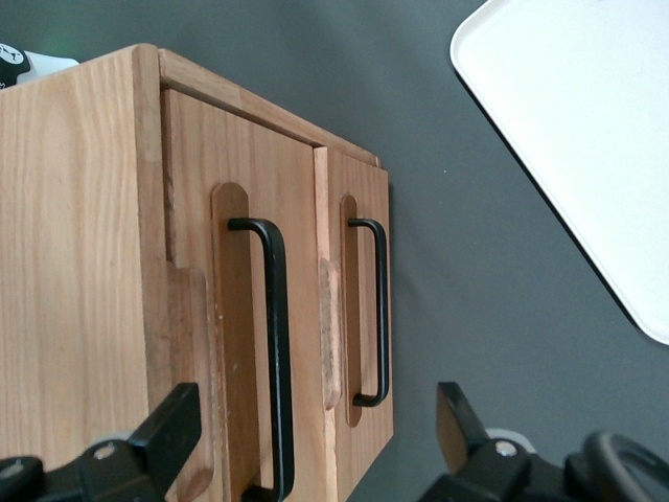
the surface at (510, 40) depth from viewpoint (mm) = 410
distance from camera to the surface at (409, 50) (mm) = 458
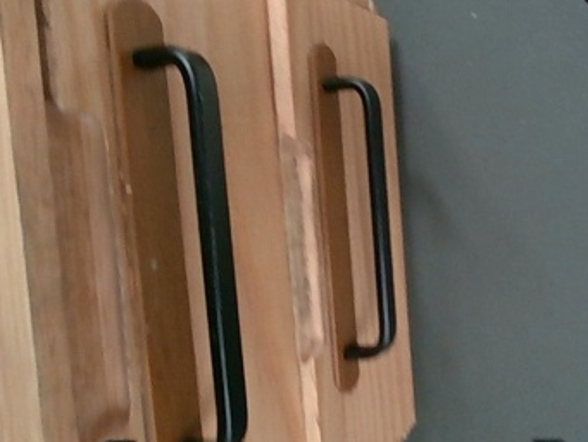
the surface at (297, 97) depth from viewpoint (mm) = 372
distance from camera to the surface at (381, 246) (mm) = 386
